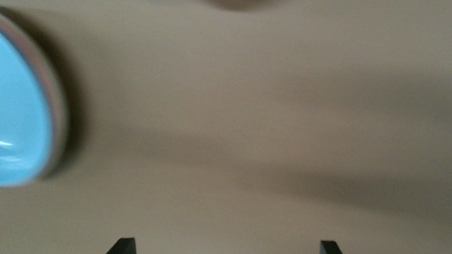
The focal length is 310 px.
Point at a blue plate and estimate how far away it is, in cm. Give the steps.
Position in the image: (27, 105)
Opposite edges: (28, 37), (28, 181)
Apparent size = 181 - 37 = 144 px
Real size ≈ 14.9 cm
Distance from the camera = focal length * real size / apparent size = 310 * 14.9 / 144 = 32.1 cm
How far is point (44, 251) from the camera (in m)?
0.41
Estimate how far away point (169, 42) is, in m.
0.28
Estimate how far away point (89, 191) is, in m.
0.36
